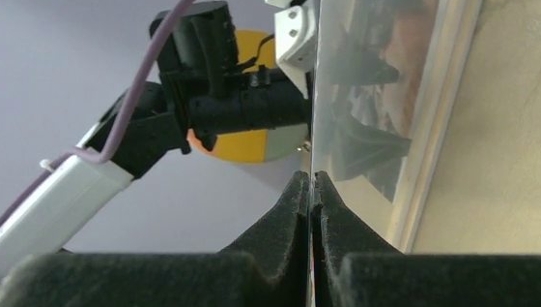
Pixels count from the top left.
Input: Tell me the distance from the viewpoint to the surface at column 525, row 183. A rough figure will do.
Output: 26 centimeters
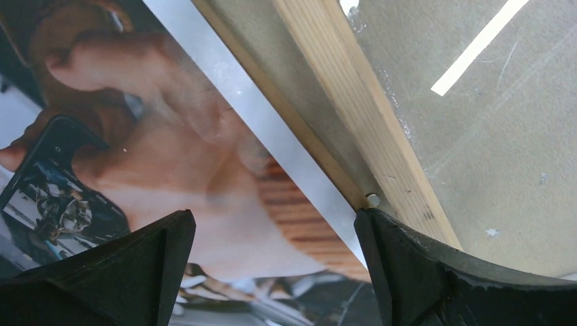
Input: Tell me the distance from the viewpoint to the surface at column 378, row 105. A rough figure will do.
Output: 13 centimeters
